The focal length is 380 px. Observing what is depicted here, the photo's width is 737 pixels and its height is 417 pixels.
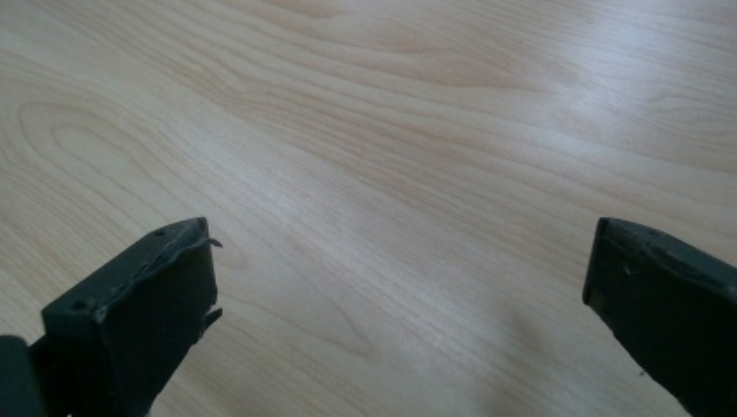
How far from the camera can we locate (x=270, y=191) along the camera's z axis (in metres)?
0.13

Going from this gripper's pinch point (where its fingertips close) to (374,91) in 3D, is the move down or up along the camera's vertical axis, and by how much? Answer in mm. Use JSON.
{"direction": "up", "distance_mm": 56}

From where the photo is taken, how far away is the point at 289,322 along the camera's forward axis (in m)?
0.11

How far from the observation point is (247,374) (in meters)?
0.10

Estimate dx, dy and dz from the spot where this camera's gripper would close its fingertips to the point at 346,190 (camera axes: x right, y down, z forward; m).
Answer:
(-0.016, -0.013, 0.022)

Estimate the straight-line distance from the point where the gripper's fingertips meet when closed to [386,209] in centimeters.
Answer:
1.9

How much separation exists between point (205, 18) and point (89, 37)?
0.179ft

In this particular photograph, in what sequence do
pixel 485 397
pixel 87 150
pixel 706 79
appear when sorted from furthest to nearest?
pixel 706 79 > pixel 87 150 > pixel 485 397

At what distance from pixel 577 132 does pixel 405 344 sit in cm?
10.9

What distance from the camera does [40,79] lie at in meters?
0.16

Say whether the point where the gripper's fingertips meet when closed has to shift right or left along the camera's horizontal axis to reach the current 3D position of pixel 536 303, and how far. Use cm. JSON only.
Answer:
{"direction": "right", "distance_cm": 4.2}

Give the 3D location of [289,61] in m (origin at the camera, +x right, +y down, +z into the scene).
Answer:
(-0.035, -0.066, 0.170)

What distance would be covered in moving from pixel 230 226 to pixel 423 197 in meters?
0.07

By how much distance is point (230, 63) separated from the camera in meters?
0.17

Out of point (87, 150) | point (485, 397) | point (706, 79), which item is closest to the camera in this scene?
point (485, 397)

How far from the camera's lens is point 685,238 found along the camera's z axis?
12.5 cm

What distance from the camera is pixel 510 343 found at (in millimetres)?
107

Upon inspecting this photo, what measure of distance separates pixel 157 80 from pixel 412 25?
12.1 centimetres

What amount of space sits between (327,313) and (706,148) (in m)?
0.16

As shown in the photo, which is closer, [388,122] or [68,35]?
[388,122]

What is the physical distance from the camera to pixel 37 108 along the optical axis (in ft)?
0.51

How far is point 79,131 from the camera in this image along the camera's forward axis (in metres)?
0.15

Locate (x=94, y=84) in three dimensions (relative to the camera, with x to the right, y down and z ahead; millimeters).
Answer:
(-118, -54, 162)

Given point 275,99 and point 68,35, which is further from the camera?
point 68,35

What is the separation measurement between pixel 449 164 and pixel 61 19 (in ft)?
0.67

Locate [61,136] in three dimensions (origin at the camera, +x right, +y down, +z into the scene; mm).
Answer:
(-120, -28, 147)

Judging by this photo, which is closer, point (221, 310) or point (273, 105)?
point (221, 310)
